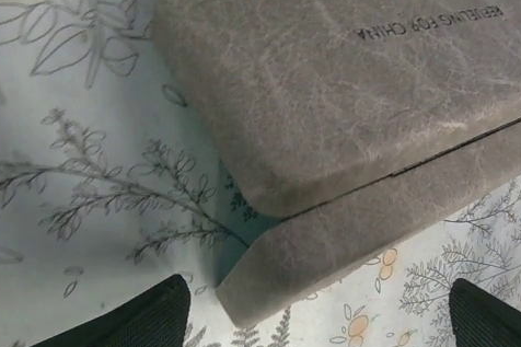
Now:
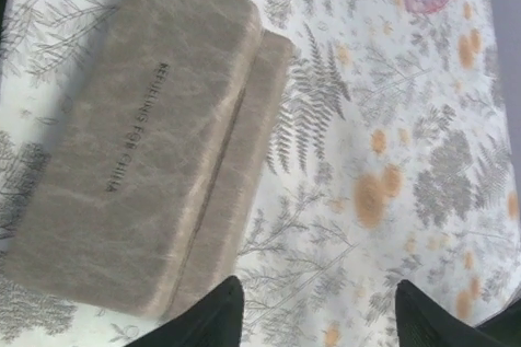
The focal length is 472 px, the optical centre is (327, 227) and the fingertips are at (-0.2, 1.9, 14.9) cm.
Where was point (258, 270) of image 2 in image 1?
[462, 246]
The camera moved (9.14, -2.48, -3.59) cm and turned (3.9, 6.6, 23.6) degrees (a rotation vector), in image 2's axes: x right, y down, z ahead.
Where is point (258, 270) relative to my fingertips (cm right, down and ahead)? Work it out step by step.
In image 1: (462, 246)
Lens distortion: small
Corrected for the turn = (462, 246) rotated by (-3.9, -6.6, -23.6) degrees = (409, 233)
Parallax in x = 409 - 258 = 151 px
Pixels from centre = 409 - 327 = 82 px
Depth = (focal length · move right - pixels from centre · move ahead) / parallax = (472 · 9.14 - 82 · (-3.59)) / 151 = (4314.08 - (-294.38)) / 151 = 4608.46 / 151 = 30.5 cm
Right of the camera = (x - centre x) · depth / focal length = (258 - 327) · 30.5 / 472 = -4.5 cm
Down from the camera = (y - centre y) · depth / focal length = (270 - 227) · 30.5 / 472 = 2.8 cm
Offset = (right, down, depth) - fingertips = (-4.5, 2.8, 30.5) - (-0.2, 1.9, 14.9) = (-4.3, 0.9, 15.6) cm
Between the fingers? no
